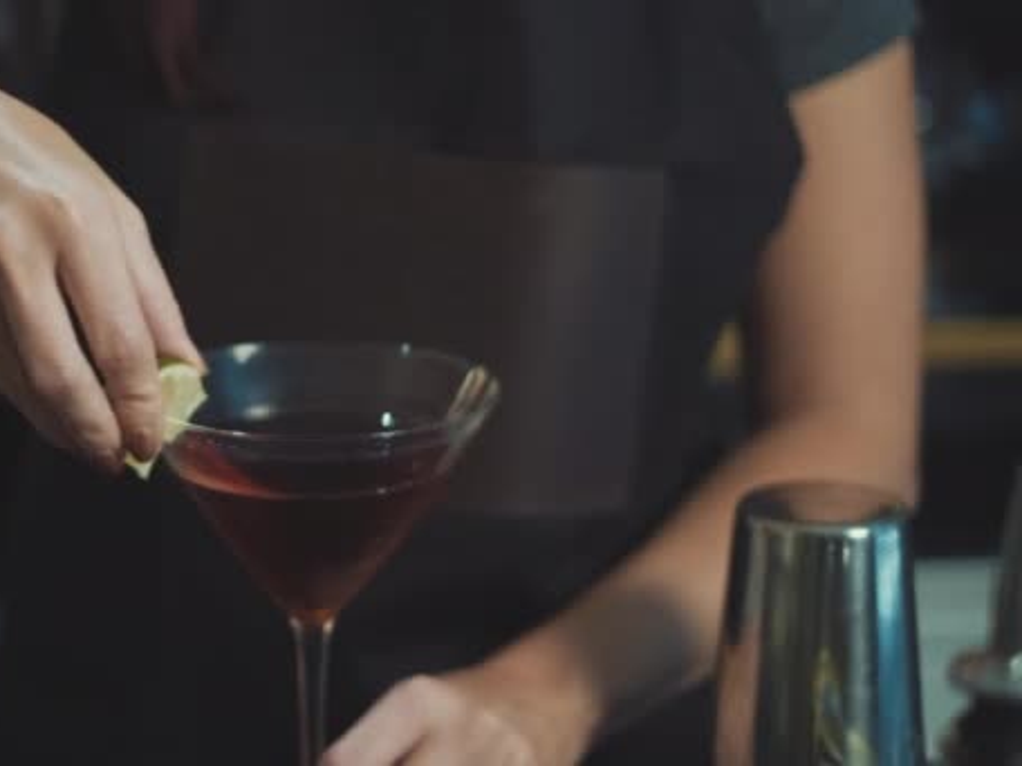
Q1. Tell me the distance between the glass rim located at [373, 435] and the lime wedge located at [173, 406].
(A) 130 mm (B) 33 mm (C) 65 mm
A1. (C)

Q2. How much does the glass rim located at [373, 435] measure along its longest side?
(A) 114 mm (B) 26 mm (C) 12 mm (D) 54 mm
A2. (A)

